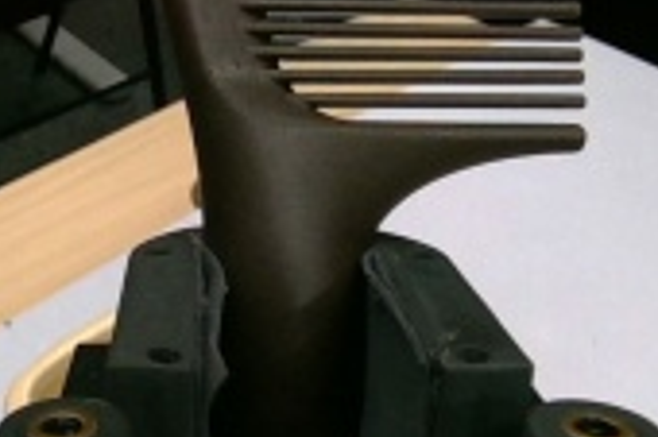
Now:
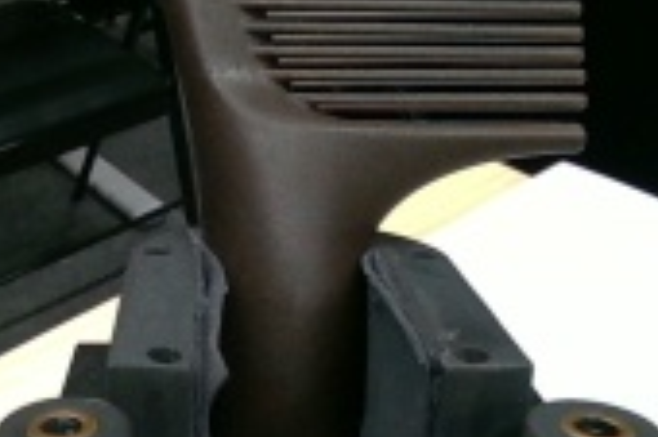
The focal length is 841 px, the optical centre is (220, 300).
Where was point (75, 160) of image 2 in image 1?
[36, 30]
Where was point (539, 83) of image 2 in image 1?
moved
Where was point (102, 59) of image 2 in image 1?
out of view
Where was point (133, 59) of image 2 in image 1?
out of view
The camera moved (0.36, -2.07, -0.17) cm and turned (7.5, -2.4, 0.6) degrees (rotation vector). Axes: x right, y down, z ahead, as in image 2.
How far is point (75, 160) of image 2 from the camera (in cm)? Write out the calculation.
Match in image 1: (36, 30)
Lens distortion: small
Without the rotation = (36, 30) rotated by (-7.5, 2.4, -0.6) degrees = (76, 151)
Shift in y = 151 - 160 = -9 px, too small to triangulate
Estimated depth ≈ 169.0 cm
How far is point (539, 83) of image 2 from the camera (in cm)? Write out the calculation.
Match in image 1: it moved, so can't triangulate
Estimated depth ≈ 10.1 cm
